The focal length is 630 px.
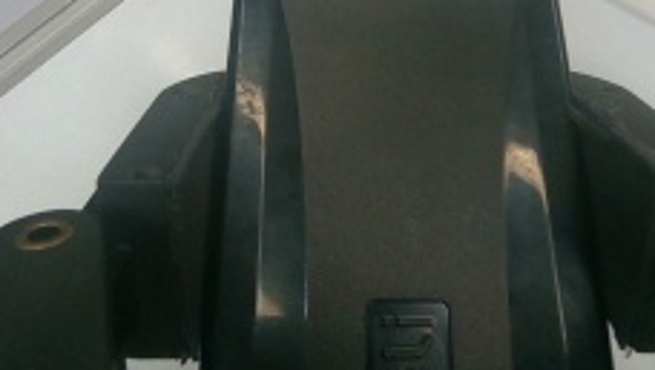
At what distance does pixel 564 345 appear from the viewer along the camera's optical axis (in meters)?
0.074

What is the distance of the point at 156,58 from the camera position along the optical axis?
0.179 m

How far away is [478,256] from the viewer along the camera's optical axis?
0.256ft

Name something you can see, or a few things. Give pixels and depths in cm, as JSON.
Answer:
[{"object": "black eraser", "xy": [397, 70], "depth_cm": 8.9}]

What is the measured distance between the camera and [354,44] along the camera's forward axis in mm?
91

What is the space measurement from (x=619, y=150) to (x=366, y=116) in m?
0.033

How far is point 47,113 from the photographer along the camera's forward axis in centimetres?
17.4

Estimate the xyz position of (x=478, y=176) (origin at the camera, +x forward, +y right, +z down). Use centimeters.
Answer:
(8.2, 2.0, -0.1)

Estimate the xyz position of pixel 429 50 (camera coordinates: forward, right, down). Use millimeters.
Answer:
(90, 15, -20)

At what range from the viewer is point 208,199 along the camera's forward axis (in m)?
0.083

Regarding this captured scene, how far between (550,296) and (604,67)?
110 mm

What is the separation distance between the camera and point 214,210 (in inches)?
3.30

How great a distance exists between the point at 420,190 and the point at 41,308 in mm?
46

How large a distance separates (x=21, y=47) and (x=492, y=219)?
0.162 metres

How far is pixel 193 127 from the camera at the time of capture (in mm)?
82
